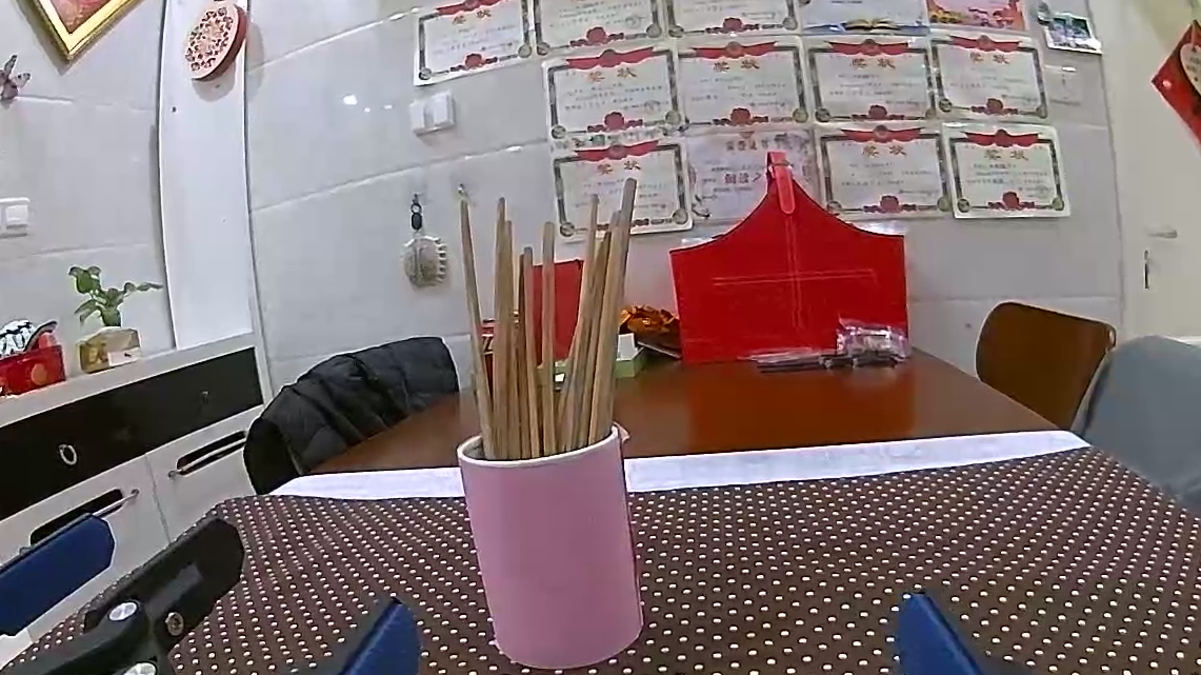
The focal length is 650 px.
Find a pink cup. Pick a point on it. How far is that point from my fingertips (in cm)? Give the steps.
Where the fingertips would meet: at (664, 600), depth ≈ 12.9 cm
Pink cup: at (553, 529), depth ≈ 28.1 cm
Forward = object depth − fingertip depth = 28.1 − 12.9 = 15.2 cm
Right of the fingertips ≈ -4.8 cm
Down from the fingertips ≈ 1.1 cm
Straight-line distance = √(forward² + right² + down²) = √(15.2² + (-4.8)² + 1.1²) = 16.0 cm
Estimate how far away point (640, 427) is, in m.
0.730
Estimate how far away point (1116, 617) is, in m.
0.258
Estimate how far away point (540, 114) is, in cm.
123.1
